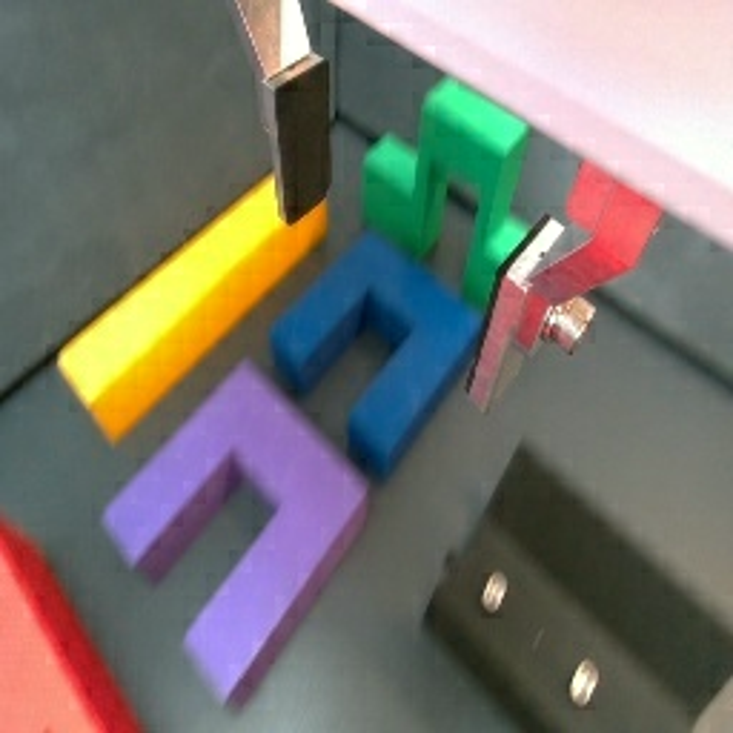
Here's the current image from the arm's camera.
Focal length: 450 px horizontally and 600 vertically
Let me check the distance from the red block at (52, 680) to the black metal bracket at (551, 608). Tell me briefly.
That's roughly 9.1 in.
